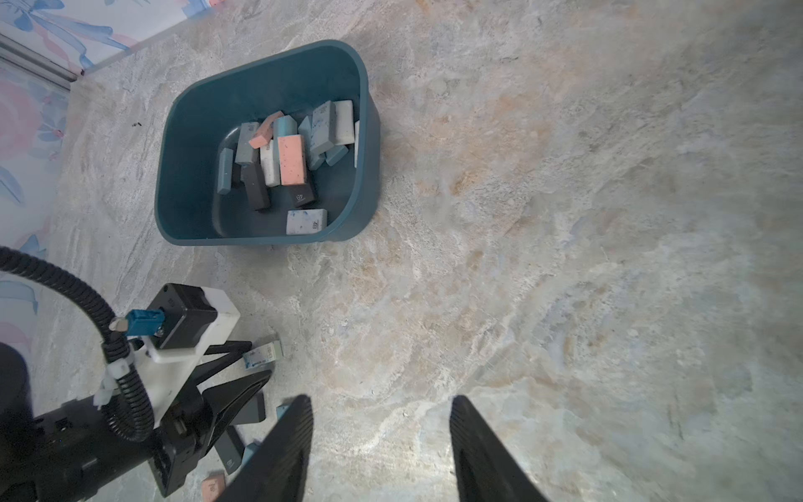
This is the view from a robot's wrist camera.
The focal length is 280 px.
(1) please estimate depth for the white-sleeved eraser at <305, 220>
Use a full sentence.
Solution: From the viewpoint of this photo, the white-sleeved eraser at <305, 220> is 290 mm away.
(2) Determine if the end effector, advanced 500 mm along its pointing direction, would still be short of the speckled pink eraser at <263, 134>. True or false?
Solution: false
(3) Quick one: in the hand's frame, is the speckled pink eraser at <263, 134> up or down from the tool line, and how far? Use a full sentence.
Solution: The up/down move of the end effector in its own frame that lines it up with the speckled pink eraser at <263, 134> is 57 mm up.
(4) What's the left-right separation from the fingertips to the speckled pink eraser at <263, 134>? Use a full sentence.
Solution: The side-to-side move that centers the gripper on the speckled pink eraser at <263, 134> is 129 mm to the left.
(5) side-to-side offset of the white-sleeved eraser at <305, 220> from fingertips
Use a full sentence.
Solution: The lateral shift required before the jaws line up with the white-sleeved eraser at <305, 220> is 82 mm to the left.
